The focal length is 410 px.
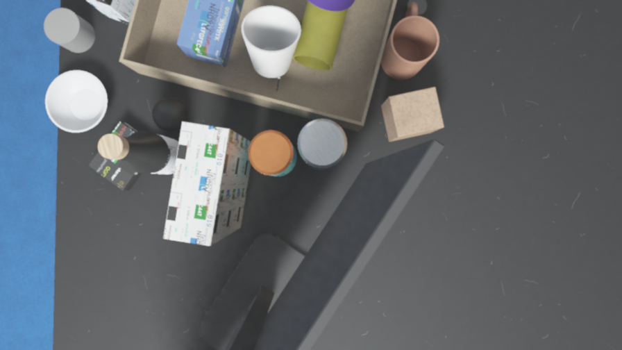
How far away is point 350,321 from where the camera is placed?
0.721 m

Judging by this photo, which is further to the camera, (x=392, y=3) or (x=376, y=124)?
(x=376, y=124)

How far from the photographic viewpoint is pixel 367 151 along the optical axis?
2.378 ft

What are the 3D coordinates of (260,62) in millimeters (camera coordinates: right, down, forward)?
(-80, -178, 656)

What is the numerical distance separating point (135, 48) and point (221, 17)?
6.20 inches

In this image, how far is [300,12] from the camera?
2.385ft

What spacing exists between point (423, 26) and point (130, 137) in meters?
0.465

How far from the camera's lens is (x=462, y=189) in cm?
72.2

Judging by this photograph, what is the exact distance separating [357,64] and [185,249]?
442mm

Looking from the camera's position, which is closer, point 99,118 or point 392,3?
point 392,3

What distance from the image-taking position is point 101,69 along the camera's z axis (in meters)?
0.733

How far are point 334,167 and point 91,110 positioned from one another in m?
0.439

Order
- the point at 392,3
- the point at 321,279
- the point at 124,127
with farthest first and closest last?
the point at 124,127 → the point at 392,3 → the point at 321,279

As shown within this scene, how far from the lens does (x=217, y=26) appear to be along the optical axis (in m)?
0.658

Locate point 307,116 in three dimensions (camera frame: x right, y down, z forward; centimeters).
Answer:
(-0.7, -10.0, 70.7)

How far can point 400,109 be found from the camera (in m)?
0.645

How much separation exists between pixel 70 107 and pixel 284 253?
454mm

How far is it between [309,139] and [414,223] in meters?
0.251

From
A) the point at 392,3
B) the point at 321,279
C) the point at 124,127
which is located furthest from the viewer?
the point at 124,127

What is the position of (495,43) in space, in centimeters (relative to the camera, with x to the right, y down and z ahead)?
(32.2, -23.0, 72.5)

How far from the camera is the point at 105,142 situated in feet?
1.633

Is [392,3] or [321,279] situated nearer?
[321,279]

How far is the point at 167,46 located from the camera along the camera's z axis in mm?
729
